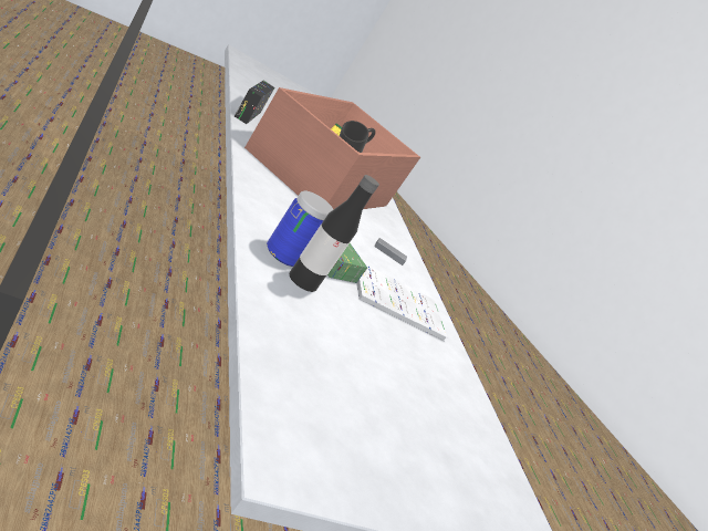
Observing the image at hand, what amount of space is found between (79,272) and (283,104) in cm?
110.4

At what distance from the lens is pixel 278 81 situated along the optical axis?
7.372ft

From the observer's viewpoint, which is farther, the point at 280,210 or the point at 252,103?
the point at 252,103

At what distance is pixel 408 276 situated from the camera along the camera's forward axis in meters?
1.491

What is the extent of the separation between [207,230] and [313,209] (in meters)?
1.855

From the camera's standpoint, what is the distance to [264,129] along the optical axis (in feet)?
4.966

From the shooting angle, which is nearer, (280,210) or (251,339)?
(251,339)

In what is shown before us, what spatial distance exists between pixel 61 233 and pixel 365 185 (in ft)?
5.256

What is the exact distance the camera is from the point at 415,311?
52.14 inches

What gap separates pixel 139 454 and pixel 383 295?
88.6 centimetres

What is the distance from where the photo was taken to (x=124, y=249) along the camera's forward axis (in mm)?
2420

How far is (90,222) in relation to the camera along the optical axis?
243.0cm

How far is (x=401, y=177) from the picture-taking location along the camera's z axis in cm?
173.7

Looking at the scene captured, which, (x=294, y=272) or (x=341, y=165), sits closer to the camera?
(x=294, y=272)

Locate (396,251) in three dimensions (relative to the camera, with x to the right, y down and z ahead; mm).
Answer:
(101, -33, 1524)

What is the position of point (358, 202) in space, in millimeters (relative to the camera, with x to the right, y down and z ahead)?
(8, -106, 1091)

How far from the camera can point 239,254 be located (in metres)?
1.120

